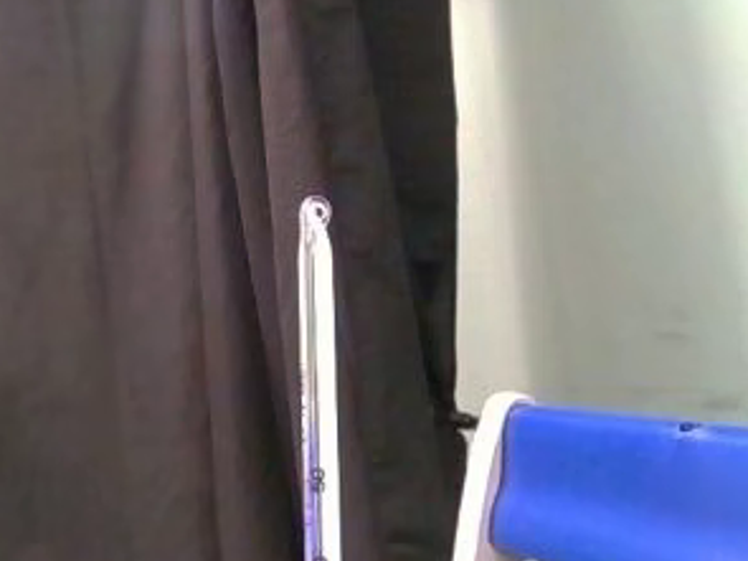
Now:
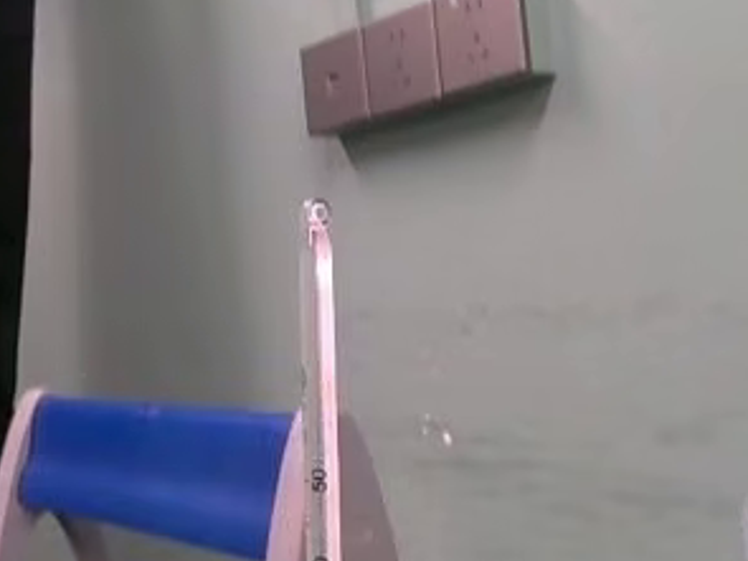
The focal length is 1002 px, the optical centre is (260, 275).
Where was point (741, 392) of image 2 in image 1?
out of view
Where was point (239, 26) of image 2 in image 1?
out of view
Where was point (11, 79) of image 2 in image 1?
[427, 31]
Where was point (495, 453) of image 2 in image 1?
out of view
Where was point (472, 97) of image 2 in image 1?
out of view
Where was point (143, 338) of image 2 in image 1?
[603, 316]
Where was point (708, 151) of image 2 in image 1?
out of view
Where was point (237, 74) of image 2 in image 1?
out of view
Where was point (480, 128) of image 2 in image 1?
out of view
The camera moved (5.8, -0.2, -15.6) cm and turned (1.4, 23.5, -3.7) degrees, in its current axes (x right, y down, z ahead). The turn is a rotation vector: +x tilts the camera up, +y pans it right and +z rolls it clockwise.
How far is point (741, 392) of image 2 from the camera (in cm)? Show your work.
Same point in image 1: out of view, so can't triangulate
Depth by eye ≈ 67.8 cm
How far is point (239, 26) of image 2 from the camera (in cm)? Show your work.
Same point in image 1: out of view, so can't triangulate
Depth by eye ≈ 110.0 cm
